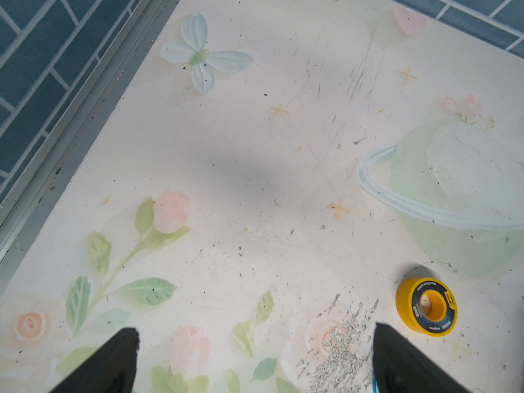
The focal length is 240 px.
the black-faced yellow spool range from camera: 26.4 centimetres
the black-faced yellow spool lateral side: Right
